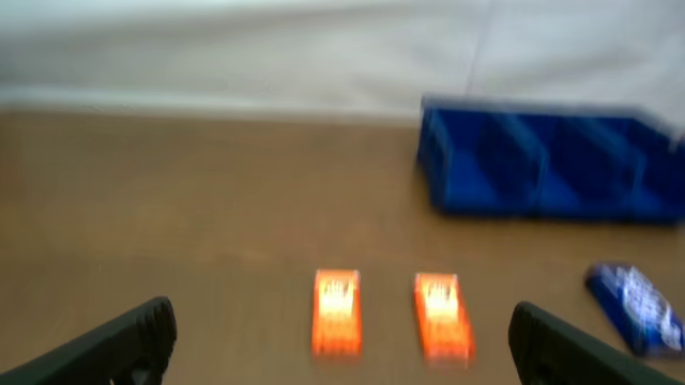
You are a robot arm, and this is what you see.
To bring the orange plastic mint box at (336, 326) over to the blue three-compartment tray at (519, 160), does the robot need to move it down or up in the image? Return JSON.

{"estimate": "up"}

Compared with the orange plastic mint box at (336, 326), which side is the blue three-compartment tray at (519, 160) on in the image, left or right? Return JSON.

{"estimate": "right"}

The blue three-compartment tray at (519, 160) is the goal; which way does the orange plastic mint box at (336, 326) move relative to the camera: farther or closer? Return JSON.

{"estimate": "farther"}

